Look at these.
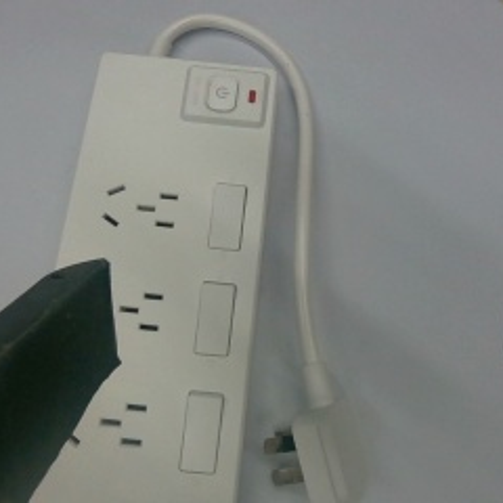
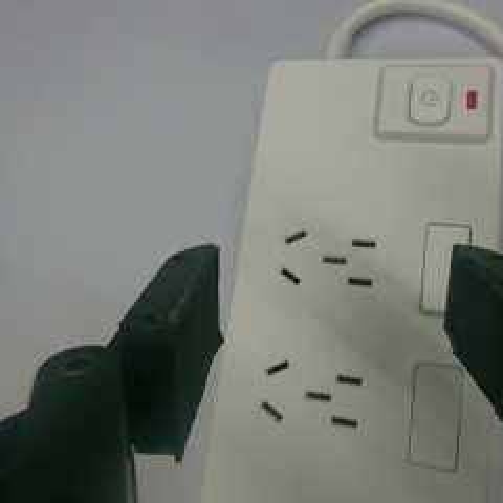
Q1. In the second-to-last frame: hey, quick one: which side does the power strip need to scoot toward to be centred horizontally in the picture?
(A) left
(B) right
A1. (B)

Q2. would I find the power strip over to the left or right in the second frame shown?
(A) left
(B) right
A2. (B)

